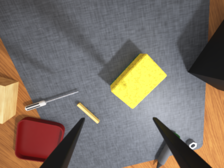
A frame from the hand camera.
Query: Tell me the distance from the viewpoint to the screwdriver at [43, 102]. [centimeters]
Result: about 21.2 centimeters
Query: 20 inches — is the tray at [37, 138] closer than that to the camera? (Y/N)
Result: Y
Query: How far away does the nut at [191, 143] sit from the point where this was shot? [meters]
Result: about 0.274 meters
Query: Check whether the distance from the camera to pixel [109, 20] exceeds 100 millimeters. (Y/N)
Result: Y
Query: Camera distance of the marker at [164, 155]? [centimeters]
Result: about 27.1 centimeters
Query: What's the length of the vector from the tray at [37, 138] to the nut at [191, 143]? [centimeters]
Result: about 37.9 centimeters
